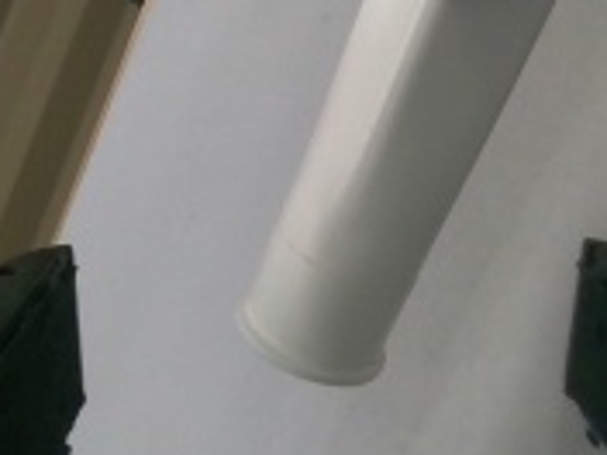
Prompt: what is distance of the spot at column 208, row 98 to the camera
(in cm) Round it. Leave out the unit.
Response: 34

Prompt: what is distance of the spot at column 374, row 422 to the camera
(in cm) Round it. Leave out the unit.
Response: 19

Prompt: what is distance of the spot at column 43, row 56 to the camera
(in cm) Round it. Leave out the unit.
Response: 144

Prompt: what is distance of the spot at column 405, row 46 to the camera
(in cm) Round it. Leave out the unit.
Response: 10

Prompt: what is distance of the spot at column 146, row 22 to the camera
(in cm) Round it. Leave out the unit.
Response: 46

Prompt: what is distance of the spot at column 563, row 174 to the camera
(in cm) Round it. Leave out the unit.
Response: 17

